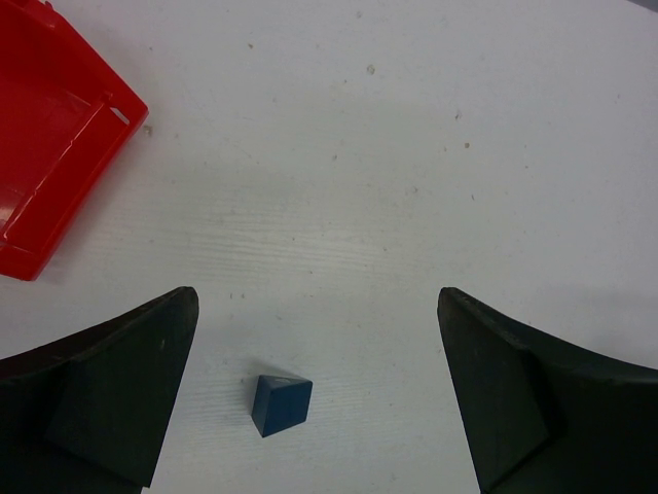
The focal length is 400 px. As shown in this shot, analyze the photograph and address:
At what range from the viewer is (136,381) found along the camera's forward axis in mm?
105

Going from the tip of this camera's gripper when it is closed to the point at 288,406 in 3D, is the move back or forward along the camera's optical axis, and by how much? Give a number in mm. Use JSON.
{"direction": "forward", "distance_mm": 114}

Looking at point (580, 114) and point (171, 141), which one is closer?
point (171, 141)

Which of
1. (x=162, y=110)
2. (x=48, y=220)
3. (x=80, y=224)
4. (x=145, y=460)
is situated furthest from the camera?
(x=162, y=110)

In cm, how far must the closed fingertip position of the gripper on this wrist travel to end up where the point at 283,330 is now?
14.7

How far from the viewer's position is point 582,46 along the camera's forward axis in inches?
16.53

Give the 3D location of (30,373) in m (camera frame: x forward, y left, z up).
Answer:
(0.072, 0.056, -0.022)

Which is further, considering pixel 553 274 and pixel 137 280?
pixel 553 274

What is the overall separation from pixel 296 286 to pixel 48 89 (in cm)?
19.9

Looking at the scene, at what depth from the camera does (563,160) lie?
0.401 m

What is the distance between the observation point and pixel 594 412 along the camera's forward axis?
0.061m

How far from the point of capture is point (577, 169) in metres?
0.407

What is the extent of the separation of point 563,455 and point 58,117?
296 millimetres

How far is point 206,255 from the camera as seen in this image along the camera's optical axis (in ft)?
0.894

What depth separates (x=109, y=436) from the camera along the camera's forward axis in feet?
0.305

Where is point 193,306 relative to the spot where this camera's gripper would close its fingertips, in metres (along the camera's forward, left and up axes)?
(0.001, 0.045, 0.004)

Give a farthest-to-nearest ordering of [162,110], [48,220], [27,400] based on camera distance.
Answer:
[162,110], [48,220], [27,400]

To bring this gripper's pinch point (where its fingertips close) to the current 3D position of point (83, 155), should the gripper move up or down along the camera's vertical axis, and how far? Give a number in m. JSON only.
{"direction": "up", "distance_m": 0.076}

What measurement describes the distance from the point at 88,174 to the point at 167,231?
5.9cm

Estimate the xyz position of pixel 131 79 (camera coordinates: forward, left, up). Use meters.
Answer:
(0.261, 0.135, 0.112)

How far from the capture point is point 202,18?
280 millimetres

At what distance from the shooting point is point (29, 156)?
0.236m

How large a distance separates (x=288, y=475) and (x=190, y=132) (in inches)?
9.87

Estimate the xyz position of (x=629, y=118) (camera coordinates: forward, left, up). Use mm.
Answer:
(442, -328, 146)

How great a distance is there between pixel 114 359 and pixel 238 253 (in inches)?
7.39

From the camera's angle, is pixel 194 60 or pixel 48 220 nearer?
pixel 48 220

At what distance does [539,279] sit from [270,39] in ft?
1.043
